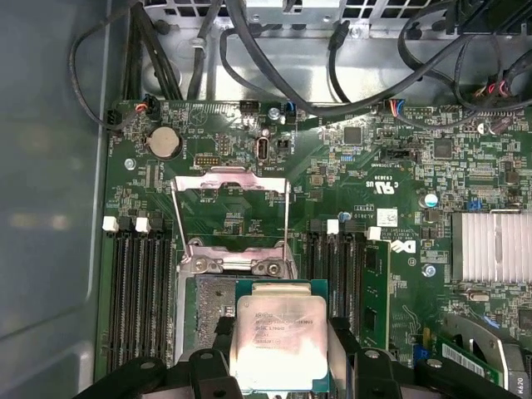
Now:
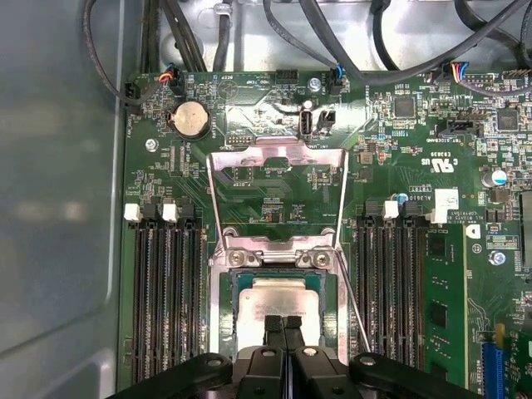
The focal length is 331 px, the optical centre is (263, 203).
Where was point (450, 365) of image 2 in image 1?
hidden
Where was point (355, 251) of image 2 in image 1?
[304, 261]
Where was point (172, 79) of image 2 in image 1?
[147, 108]
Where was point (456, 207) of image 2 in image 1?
[395, 225]
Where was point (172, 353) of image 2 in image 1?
[143, 347]
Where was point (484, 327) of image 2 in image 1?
[415, 331]
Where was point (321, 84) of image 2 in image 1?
[280, 113]
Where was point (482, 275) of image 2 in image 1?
[416, 285]
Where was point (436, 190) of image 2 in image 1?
[378, 210]
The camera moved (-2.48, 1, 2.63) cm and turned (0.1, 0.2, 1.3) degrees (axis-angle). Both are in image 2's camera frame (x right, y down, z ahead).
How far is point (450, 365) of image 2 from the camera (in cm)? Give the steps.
Same point in image 1: hidden, so can't triangulate
Depth by eye ≈ 15.4 cm
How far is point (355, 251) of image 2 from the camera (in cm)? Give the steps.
Same point in image 1: (304, 261)
Lens distortion: small
With the camera's turn undone = (304, 261) rotated by (-0.1, -0.2, -1.3) degrees = (304, 261)
Disparity in x = 304 - 355 = -51 px
Pixels from centre = 304 - 263 = 41 px
Depth = (focal length * move right - pixels from centre * move ahead) / disparity = (331 * (-2.48) - 41 * 2.63) / (-51) = (-820.88 - 107.83) / (-51) = -928.71 / (-51) = 18.2 cm
